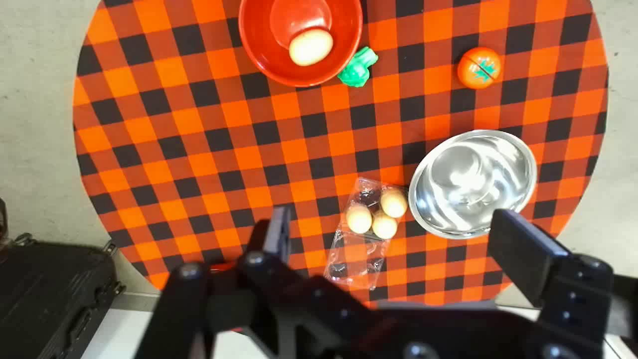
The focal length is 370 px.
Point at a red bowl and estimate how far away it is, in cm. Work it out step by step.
Pixel: (264, 29)
Edges: (242, 43), (358, 43)
Size in pixels = 358 - 242 = 116 px
Real size ~ 15.8 cm
Depth = focal length * real size / size in pixels = 370 * 15.8 / 116 = 50.4 cm
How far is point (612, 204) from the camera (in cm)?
143.3
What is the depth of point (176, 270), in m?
0.106
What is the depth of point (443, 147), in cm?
57.6
